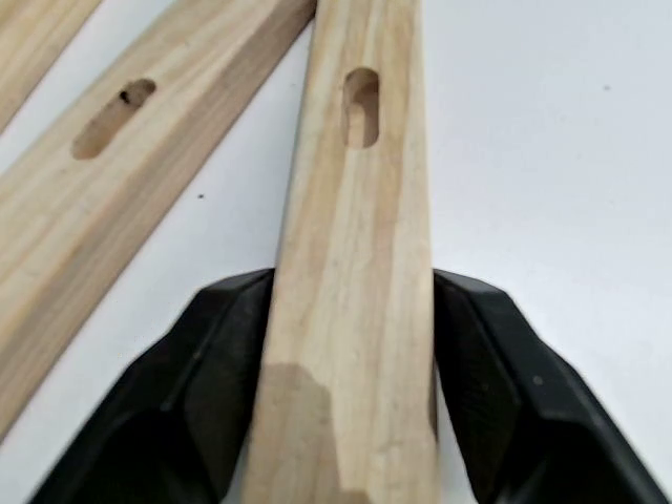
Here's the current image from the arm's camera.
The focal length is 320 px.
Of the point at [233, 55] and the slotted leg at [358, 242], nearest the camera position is the slotted leg at [358, 242].
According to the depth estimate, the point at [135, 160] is 10 centimeters from the camera.
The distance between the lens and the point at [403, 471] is 6 centimeters.
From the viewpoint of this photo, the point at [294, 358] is 7 centimeters away.
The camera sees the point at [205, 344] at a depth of 6 centimeters.
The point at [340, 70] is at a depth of 11 centimeters.
